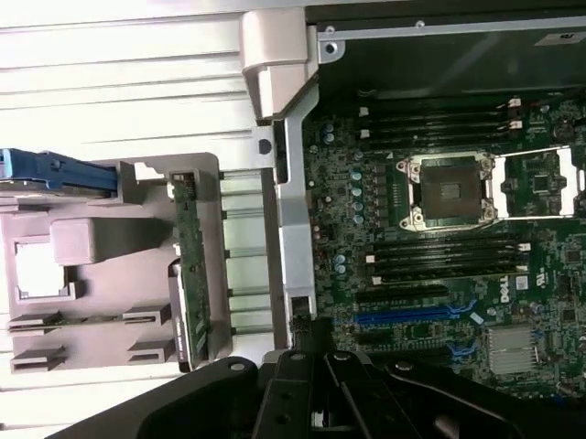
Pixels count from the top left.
Prompt: At what distance from the camera does the point at (88, 351) appear?
Response: 0.359 m

Prompt: Depth estimate for the point at (215, 69), please.
Response: 0.360 m

Prompt: Depth reading at the point at (93, 286)?
Response: 0.358 m

Prompt: Given 0.2 m, is the point at (366, 100) nearer the camera than that?
Response: No

Prompt: Nearer to camera: the point at (332, 292), or the point at (373, 395)?
Response: The point at (373, 395)

Prompt: how far away is the point at (93, 286) from the point at (215, 69)
Response: 0.250 m

Prompt: Tell me the distance between the point at (332, 292) and the point at (373, 395).
Response: 0.271 m

